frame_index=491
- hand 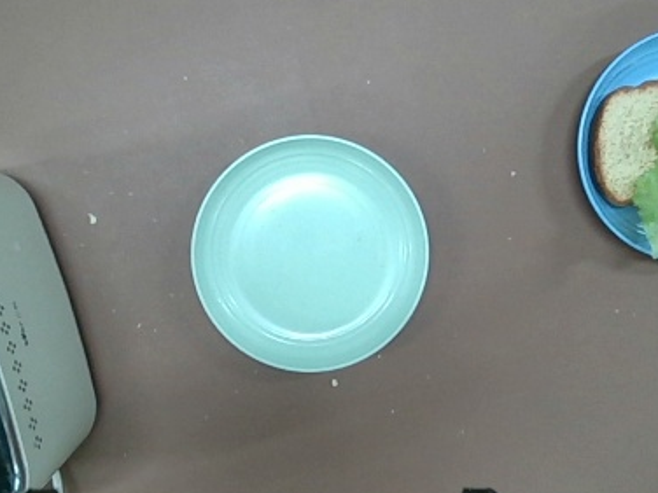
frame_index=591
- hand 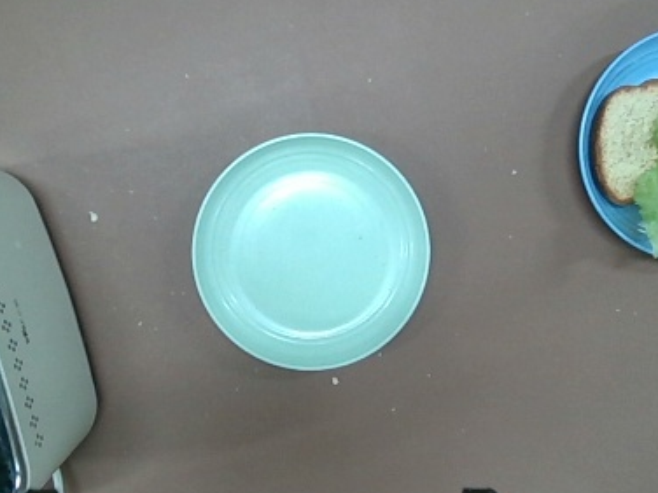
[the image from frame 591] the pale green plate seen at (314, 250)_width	7.9 inches
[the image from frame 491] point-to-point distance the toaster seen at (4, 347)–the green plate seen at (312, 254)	10.1 inches
